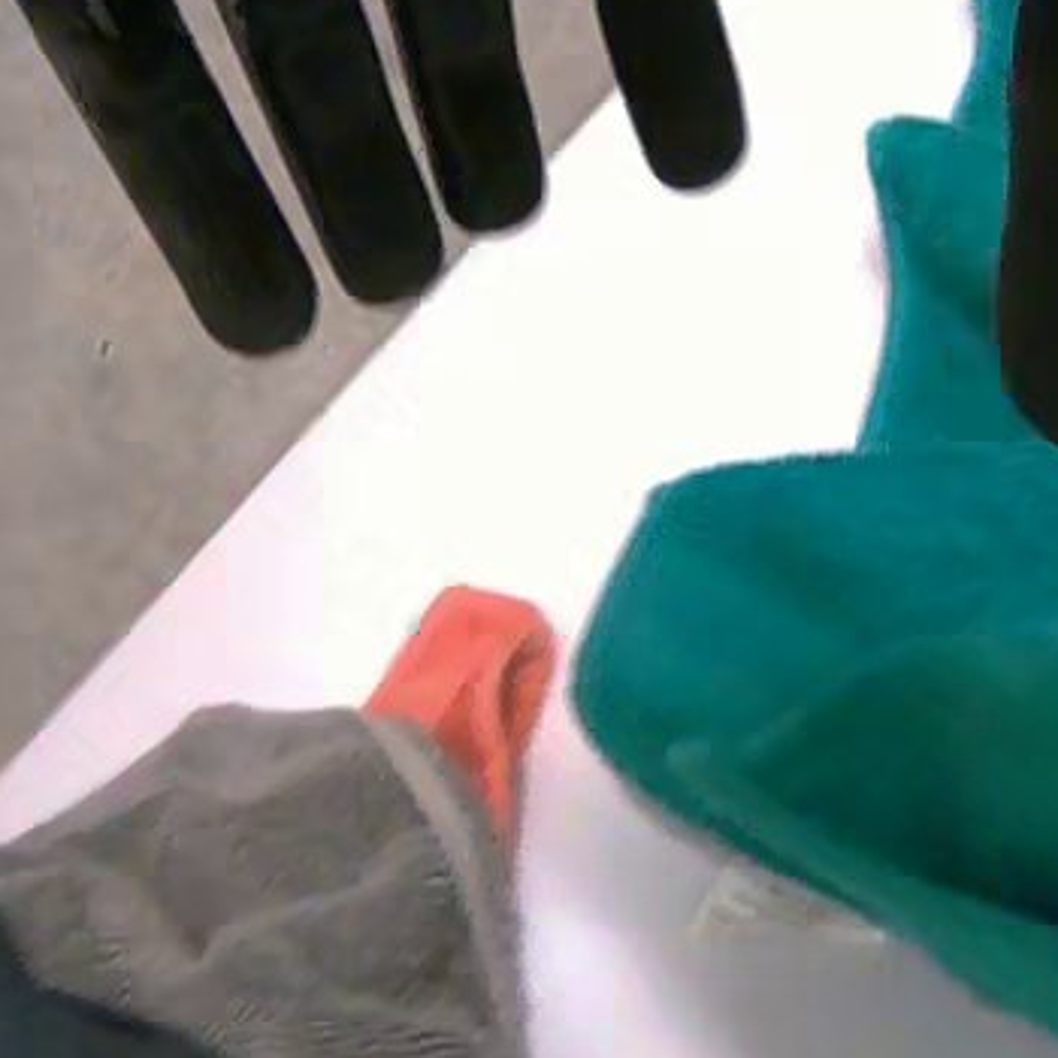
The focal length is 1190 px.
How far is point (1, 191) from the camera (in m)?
0.57
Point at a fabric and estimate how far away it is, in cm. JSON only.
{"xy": [470, 678], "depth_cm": 34.8}
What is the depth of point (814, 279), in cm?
42.3
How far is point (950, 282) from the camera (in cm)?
35.8
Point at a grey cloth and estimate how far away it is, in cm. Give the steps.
Location: (288, 890)
Edge pixels: (7, 912), (512, 912)
Apparent size = 512 - 7 = 505 px
Physical size ≈ 11.6 cm
Distance from the camera = focal length · physical size / apparent size = 1190 · 11.6 / 505 = 27.3 cm
